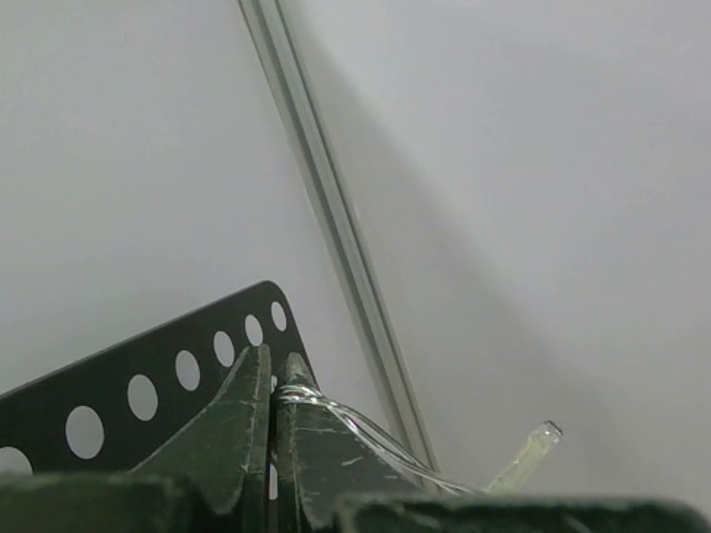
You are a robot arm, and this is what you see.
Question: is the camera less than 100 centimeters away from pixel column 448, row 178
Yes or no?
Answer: yes

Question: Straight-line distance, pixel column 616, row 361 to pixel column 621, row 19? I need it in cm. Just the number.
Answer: 30.9

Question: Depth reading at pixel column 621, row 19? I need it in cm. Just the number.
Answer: 52.9

